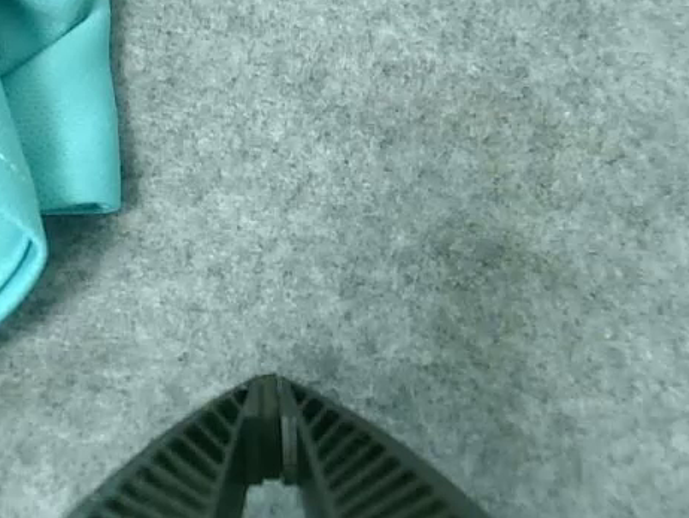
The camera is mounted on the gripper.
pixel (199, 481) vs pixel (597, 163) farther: pixel (597, 163)
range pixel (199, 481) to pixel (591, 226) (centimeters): 12.7
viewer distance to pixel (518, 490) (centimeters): 15.7
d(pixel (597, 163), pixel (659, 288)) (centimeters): 3.7
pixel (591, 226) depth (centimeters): 18.1
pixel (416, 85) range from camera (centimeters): 18.3
